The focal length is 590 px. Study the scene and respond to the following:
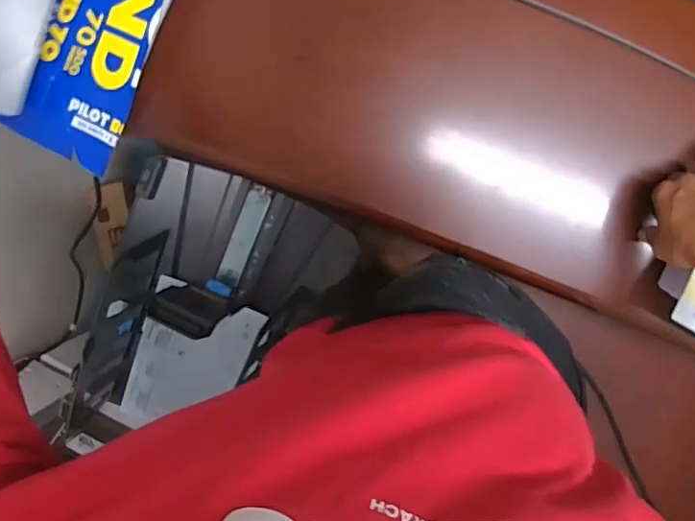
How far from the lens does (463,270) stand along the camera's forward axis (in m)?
0.52

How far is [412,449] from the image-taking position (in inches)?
10.98

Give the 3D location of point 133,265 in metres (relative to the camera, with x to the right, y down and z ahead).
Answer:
(-0.357, 0.009, 0.939)

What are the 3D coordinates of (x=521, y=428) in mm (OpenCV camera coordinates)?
(104, 99, 329)

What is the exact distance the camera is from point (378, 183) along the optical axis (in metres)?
0.62

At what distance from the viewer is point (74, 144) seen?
23.87 inches

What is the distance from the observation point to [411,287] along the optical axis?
0.52 m

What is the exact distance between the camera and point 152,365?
1004mm

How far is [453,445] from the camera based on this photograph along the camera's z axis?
0.29 m

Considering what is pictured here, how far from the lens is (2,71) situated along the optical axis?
0.51 m

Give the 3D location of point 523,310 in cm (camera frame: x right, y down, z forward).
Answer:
(16.2, 4.6, 52.2)

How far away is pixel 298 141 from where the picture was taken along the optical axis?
0.64m
